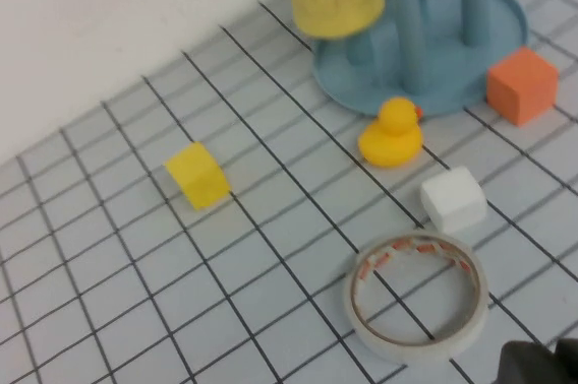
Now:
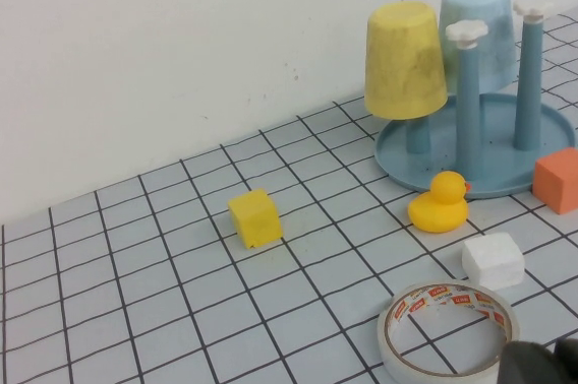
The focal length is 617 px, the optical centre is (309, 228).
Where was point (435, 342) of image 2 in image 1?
[403, 300]
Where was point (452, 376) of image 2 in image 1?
[426, 343]
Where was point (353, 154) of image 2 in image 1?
[292, 73]
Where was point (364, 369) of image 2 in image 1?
[336, 339]
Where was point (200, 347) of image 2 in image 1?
[167, 335]
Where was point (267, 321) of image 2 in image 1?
[230, 296]
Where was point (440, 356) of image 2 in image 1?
[410, 315]
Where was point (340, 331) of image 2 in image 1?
[307, 299]
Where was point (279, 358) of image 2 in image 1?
[249, 337]
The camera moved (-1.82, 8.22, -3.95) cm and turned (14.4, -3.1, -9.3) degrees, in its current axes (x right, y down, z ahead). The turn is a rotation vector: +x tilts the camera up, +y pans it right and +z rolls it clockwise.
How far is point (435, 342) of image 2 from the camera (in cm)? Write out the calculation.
Match in image 1: (403, 300)
Lens distortion: small
With the camera's turn undone = (403, 300) rotated by (-14.4, 3.1, 9.3) degrees = (418, 485)
Disparity in y = 485 − 342 = 143 px
Pixels from centre = 485 − 228 = 257 px
Depth = (focal length × move down − pixels from centre × move ahead) / disparity = (617 × 8.22 − 257 × (-3.95)) / 143 = (5071.74 − (-1015.15)) / 143 = 6086.89 / 143 = 42.6 cm
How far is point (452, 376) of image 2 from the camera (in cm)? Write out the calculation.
Match in image 1: (426, 343)
Lens distortion: small
With the camera's turn undone = (426, 343) rotated by (-14.4, 3.1, 9.3) degrees = (437, 540)
Disparity in y = 540 − 376 = 164 px
Pixels from centre = 540 − 228 = 312 px
Depth = (focal length × move down − pixels from centre × move ahead) / disparity = (617 × 8.22 − 312 × (-3.95)) / 164 = (5071.74 − (-1232.4)) / 164 = 6304.14 / 164 = 38.4 cm
